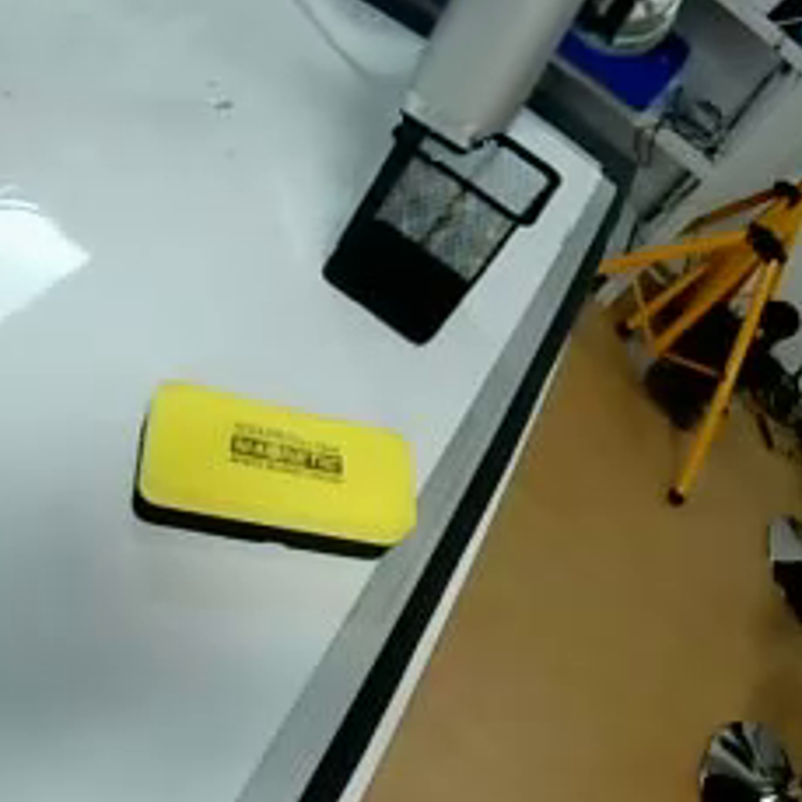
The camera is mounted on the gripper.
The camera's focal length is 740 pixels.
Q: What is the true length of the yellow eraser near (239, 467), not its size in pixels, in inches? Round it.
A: Roughly 4 inches
